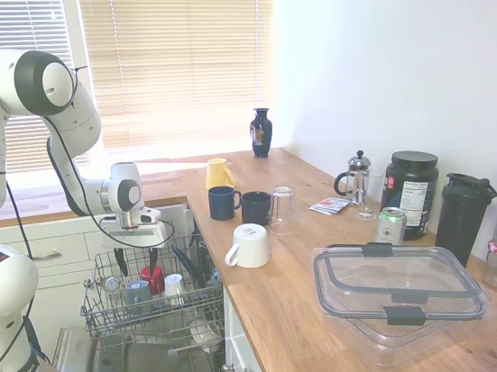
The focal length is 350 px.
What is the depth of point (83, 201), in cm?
91.8
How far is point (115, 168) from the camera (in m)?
0.970
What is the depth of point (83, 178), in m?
0.942
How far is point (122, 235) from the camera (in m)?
1.056
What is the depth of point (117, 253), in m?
1.082
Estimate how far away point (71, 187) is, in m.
0.899
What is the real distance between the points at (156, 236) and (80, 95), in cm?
46.1
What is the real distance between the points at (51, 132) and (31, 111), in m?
0.158
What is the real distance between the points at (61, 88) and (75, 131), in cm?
15.5
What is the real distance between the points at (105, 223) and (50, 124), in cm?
40.4
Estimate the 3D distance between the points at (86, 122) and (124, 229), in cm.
40.1
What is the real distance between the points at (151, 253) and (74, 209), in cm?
26.1
